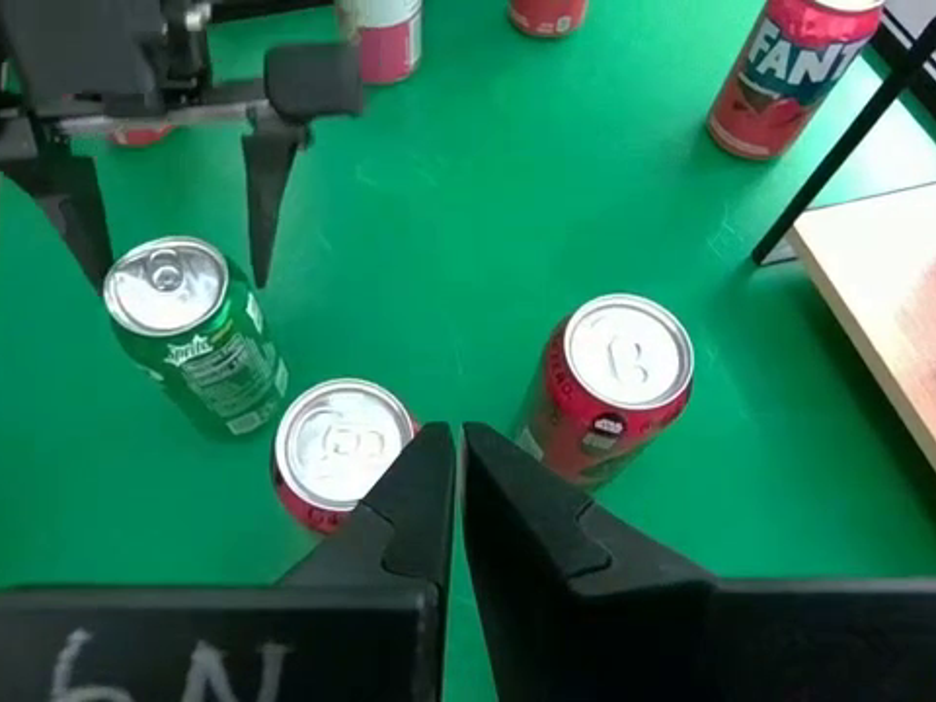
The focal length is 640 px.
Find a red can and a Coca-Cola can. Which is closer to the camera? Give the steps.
Red can: at (810, 36), depth ≈ 37.9 cm
Coca-Cola can: at (346, 426), depth ≈ 25.3 cm
Compare the depths: 25.3 < 37.9
Closer: Coca-Cola can
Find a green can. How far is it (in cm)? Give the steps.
Location: (182, 303)
Endpoints: (155, 377), (250, 288)
Span in pixels = √((250 - 155)² + (377 - 288)²) = 130 px
Actual span ≈ 6.1 cm
Distance = focal length · actual span / span in pixels = 640 · 6.1 / 130 = 30.0 cm
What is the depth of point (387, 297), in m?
0.42
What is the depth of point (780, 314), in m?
0.41
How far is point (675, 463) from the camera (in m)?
0.37
